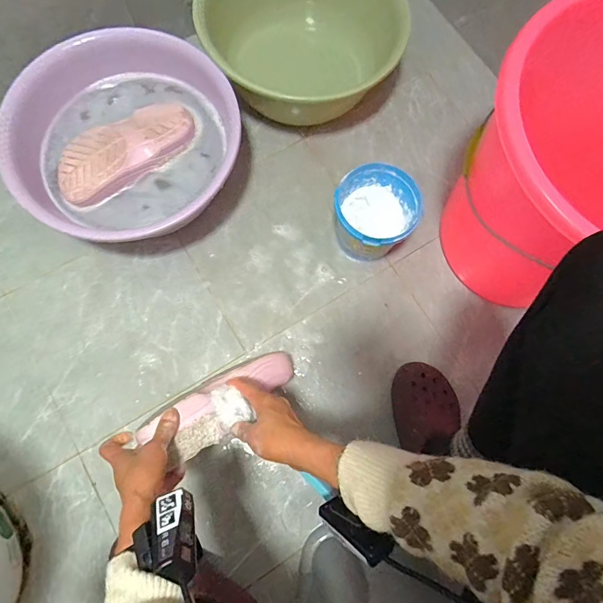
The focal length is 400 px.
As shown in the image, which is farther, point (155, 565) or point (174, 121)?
point (174, 121)

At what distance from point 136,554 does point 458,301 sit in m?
0.593

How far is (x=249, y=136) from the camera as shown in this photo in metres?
0.742

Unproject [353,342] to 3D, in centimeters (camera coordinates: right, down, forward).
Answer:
(8.8, 7.0, 67.1)

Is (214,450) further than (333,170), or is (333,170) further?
(333,170)

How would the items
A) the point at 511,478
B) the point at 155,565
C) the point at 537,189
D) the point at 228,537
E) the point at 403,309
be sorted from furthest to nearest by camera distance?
1. the point at 403,309
2. the point at 228,537
3. the point at 537,189
4. the point at 155,565
5. the point at 511,478

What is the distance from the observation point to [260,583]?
58.4 centimetres

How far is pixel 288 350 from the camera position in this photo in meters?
0.664

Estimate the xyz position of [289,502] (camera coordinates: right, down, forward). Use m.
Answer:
(-0.018, 0.309, 0.609)

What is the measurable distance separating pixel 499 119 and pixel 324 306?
14.80 inches

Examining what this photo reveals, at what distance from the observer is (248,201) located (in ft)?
2.361

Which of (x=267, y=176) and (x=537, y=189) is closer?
(x=537, y=189)

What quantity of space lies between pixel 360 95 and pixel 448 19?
27.2 centimetres

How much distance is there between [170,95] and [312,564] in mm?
790

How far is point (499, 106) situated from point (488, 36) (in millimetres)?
500

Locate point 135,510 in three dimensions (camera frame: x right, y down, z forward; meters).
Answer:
(-0.153, 0.192, 0.363)

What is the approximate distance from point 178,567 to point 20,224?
657 mm

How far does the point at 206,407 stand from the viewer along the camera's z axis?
1.613 ft

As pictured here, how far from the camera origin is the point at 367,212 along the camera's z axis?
66.3 centimetres

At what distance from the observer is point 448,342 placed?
0.679 metres

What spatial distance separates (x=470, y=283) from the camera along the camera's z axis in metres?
0.679

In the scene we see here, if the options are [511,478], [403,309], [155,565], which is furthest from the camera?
[403,309]

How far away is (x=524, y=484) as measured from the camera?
26.5 centimetres
